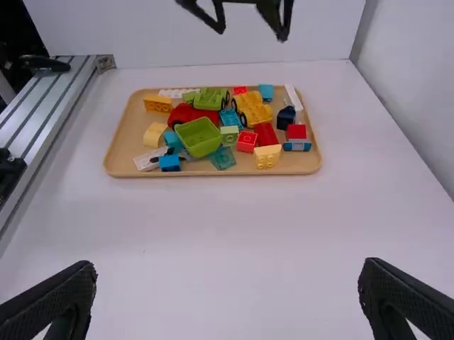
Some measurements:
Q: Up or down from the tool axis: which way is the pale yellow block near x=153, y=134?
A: It's down.
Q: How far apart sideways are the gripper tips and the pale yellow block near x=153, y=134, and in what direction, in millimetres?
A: 138 mm to the left or so.
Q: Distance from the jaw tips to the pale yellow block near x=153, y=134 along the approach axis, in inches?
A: That'd be 16 in.
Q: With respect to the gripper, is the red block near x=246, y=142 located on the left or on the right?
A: Pretty sure it's right.
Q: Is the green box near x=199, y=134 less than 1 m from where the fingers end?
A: Yes
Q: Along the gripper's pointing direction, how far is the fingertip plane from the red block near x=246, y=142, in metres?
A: Approximately 0.40 m.
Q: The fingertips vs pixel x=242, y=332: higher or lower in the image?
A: In the image, the fingertips appear higher than pixel x=242, y=332.
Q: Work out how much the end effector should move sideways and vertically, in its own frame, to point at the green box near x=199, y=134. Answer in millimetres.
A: Aligning the claw with the green box near x=199, y=134 in the end effector's frame takes 53 mm to the left and 84 mm down.
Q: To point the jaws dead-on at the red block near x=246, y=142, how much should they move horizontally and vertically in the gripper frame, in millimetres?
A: Shift 30 mm to the right and 93 mm down.
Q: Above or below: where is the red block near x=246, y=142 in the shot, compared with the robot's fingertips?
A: The red block near x=246, y=142 appears above the robot's fingertips in the shot.
